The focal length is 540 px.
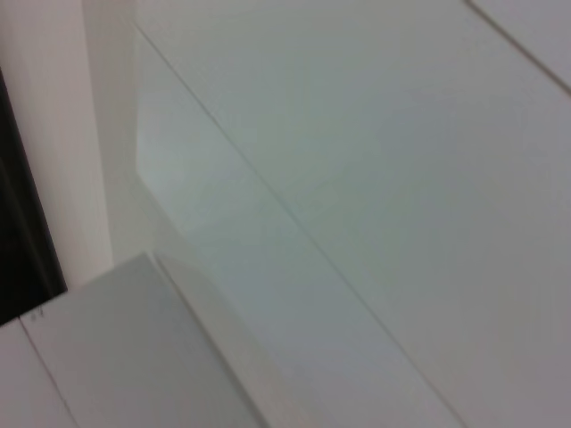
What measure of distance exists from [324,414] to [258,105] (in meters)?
0.587

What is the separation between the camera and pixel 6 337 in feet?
4.598

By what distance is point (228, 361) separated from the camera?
1364 millimetres

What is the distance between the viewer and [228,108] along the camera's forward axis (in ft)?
2.421

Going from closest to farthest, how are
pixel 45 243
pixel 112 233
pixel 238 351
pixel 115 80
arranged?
pixel 115 80, pixel 238 351, pixel 112 233, pixel 45 243

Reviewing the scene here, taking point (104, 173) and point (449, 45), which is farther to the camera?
point (104, 173)

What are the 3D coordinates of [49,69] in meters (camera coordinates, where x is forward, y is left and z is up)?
(1.406, 0.624, 0.380)

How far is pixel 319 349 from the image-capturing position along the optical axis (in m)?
0.861

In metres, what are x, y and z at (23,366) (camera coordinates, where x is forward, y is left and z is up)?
(1.377, 0.677, -0.378)

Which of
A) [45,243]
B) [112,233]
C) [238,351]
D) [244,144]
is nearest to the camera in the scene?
[244,144]

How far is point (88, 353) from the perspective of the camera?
1410mm

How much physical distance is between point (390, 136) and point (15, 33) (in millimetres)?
1402

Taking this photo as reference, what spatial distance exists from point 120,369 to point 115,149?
0.571 metres

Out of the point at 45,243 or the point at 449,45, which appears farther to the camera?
the point at 45,243

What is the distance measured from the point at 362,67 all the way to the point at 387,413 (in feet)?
1.650

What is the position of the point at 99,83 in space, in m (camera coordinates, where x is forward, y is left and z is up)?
(1.122, 0.396, 0.275)

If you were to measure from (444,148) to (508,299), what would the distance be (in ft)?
0.492

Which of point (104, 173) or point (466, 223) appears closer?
point (466, 223)

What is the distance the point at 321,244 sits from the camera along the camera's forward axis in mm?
708

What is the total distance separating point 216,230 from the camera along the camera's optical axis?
0.986 m

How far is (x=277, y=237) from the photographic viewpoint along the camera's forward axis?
2.631 ft

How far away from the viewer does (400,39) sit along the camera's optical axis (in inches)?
18.18

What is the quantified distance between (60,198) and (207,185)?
139.5cm
